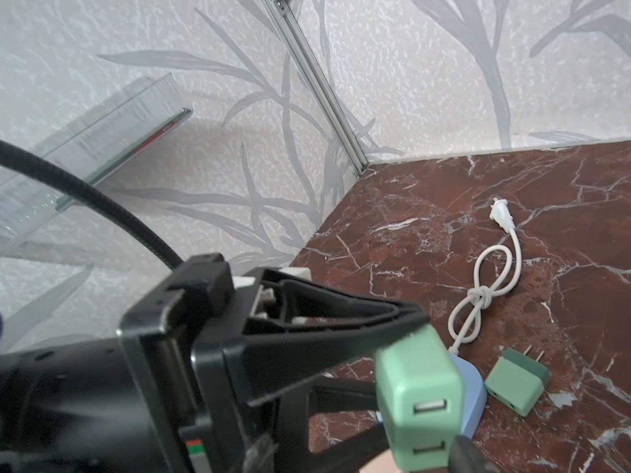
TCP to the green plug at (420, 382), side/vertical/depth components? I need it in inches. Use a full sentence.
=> The fingertips will meet the green plug at (420, 382) after a gripper-frame move of 0.9 inches to the right, 0.3 inches up and 0.7 inches forward.
